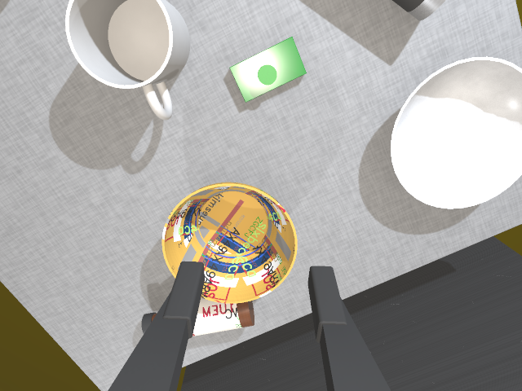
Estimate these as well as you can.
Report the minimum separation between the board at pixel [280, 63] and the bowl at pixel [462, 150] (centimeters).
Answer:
11 centimeters
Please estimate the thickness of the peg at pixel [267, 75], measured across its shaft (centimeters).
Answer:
2 centimeters
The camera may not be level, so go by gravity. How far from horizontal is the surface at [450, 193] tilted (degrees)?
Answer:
53°
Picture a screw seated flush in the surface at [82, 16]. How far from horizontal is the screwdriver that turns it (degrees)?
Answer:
0°
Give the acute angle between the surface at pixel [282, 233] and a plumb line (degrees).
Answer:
26°
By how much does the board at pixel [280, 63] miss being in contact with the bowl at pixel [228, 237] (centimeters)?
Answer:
9 centimeters
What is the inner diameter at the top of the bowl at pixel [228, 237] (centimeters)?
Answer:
15 centimeters
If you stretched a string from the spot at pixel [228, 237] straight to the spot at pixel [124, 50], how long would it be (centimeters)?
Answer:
25 centimeters
